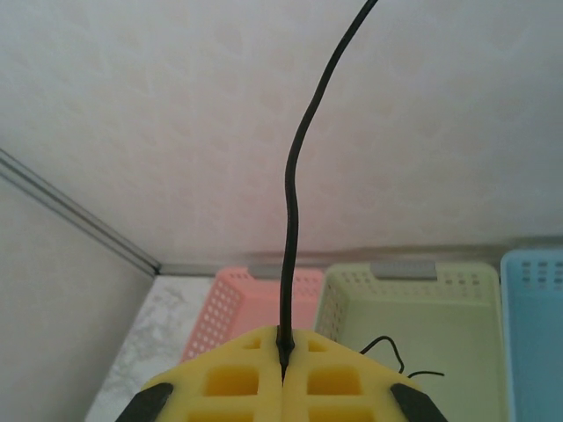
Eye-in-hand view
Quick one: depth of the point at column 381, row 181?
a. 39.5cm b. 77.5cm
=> a
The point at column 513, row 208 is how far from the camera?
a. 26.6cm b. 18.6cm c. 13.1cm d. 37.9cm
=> d
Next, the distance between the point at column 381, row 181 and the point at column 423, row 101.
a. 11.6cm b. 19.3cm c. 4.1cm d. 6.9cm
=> a
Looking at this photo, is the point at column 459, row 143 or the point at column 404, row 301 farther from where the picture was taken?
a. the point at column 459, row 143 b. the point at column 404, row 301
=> b
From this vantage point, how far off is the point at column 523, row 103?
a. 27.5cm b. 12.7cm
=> a
